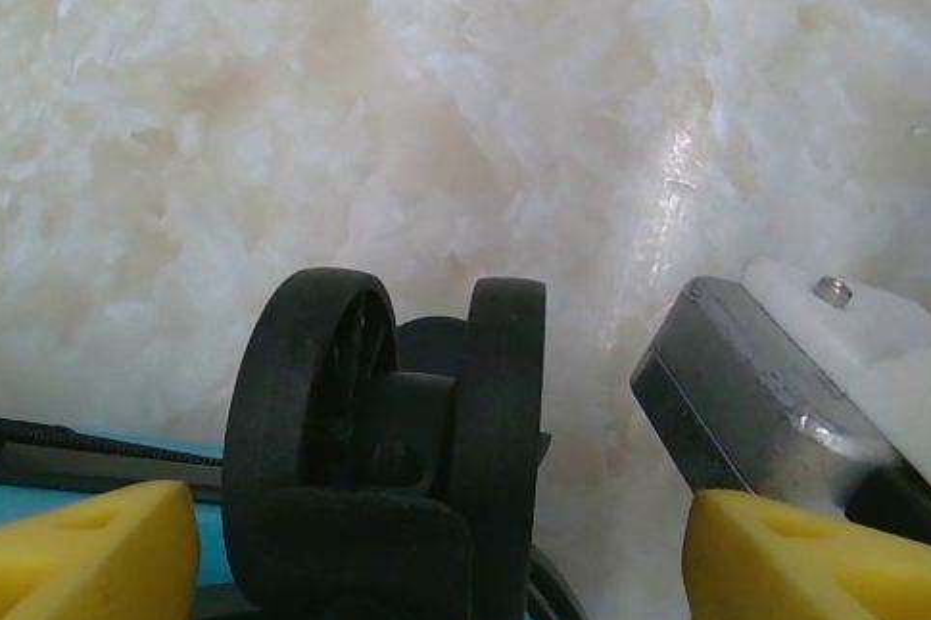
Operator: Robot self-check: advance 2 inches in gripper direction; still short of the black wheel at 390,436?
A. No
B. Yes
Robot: A
